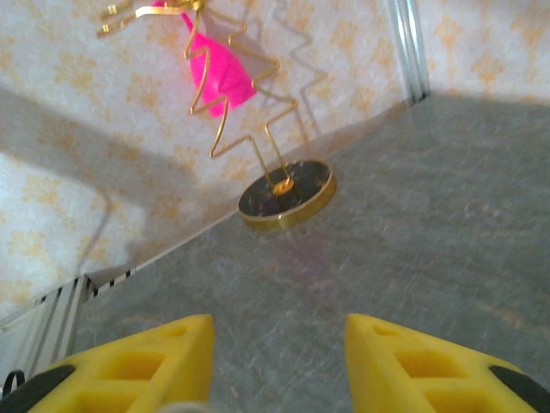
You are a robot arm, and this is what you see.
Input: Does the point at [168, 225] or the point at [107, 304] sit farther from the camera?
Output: My answer is the point at [168, 225].
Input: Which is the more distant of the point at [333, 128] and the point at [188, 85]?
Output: I think the point at [333, 128].
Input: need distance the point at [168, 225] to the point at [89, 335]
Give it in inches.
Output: Around 9 inches.
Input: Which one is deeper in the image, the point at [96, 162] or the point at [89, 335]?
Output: The point at [96, 162], I'd say.
